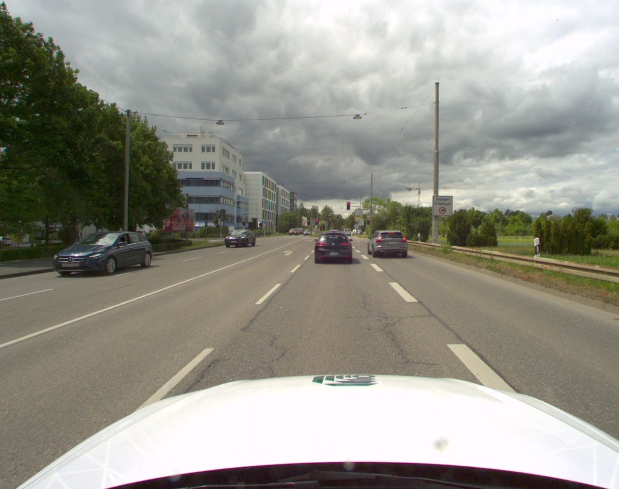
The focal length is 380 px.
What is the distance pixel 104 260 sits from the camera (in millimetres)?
14471

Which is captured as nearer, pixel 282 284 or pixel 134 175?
pixel 282 284

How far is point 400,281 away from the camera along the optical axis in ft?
36.2

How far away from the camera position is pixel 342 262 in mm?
17852

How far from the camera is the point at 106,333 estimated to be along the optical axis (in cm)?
607

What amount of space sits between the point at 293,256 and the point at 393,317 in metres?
15.8

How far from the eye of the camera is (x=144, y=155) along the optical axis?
35.0 meters

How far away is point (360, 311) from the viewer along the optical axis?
23.7 feet

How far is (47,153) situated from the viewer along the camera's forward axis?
19666mm

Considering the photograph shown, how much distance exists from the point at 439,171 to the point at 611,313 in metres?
18.4

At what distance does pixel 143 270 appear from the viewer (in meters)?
16.2

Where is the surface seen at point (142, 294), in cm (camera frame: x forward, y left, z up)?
(981, 403, -118)

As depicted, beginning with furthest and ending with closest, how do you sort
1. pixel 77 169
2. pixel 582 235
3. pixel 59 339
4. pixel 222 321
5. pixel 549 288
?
pixel 582 235 > pixel 77 169 > pixel 549 288 > pixel 222 321 > pixel 59 339

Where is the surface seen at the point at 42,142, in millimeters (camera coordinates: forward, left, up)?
(19825, 13032, 4976)

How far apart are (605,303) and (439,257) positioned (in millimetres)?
11578

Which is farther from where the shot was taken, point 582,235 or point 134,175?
point 582,235

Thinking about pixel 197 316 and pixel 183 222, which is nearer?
pixel 197 316

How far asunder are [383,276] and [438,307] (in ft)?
16.2

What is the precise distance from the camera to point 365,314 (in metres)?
6.95

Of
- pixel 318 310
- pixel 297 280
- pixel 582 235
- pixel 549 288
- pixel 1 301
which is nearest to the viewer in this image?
pixel 318 310

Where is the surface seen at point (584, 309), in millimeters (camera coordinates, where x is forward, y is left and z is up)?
(6667, -5035, -1183)

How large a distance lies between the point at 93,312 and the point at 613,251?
1977 inches

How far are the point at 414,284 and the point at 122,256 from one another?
442 inches
